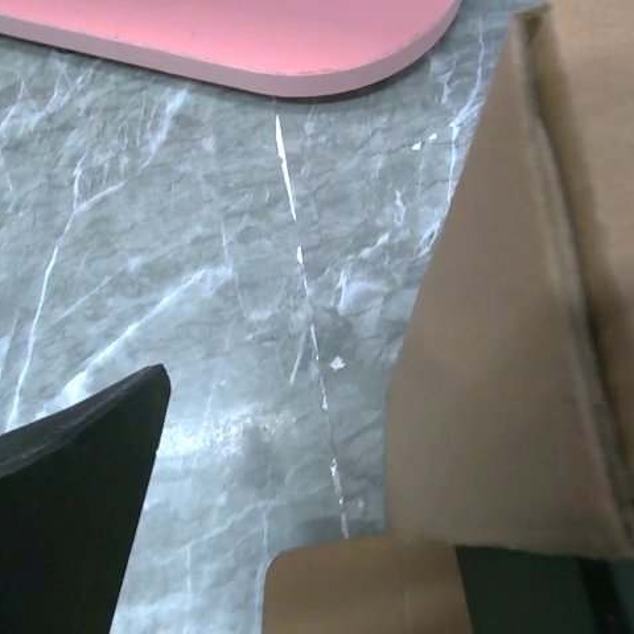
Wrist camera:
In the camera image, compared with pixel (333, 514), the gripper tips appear higher.
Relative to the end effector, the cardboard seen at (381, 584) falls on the right.
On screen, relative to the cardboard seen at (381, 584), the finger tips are higher.
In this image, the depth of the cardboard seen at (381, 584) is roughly 200 millimeters.
